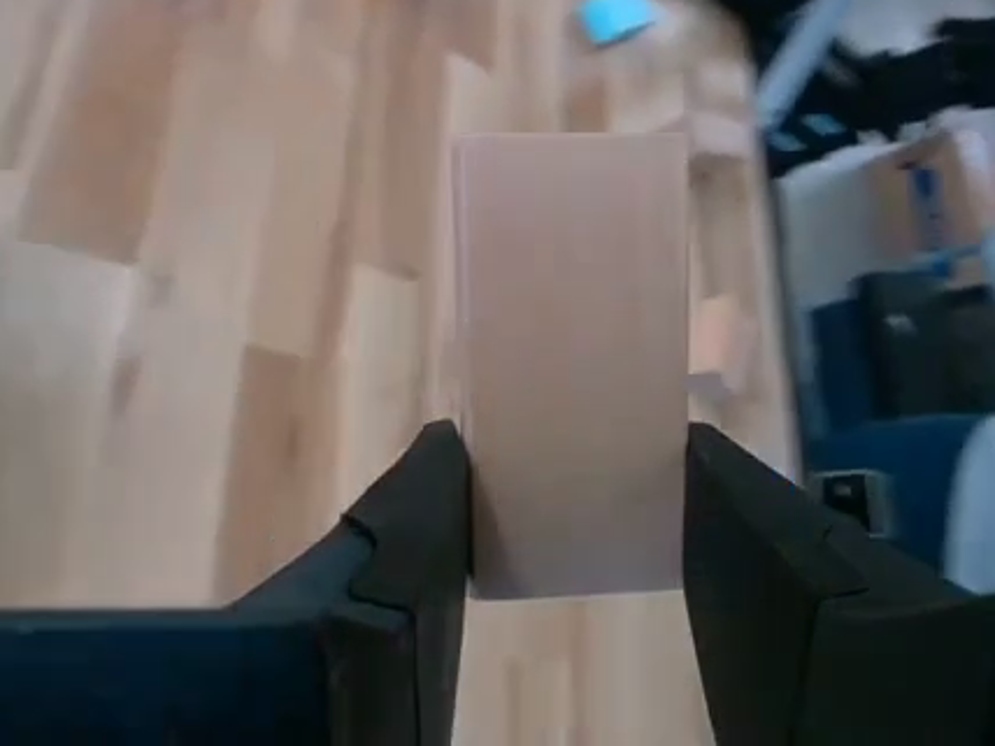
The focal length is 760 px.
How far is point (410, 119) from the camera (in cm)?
37.8
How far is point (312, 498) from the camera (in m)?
0.292
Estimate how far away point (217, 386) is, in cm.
27.9
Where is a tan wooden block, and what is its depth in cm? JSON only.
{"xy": [573, 198], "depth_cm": 10.0}
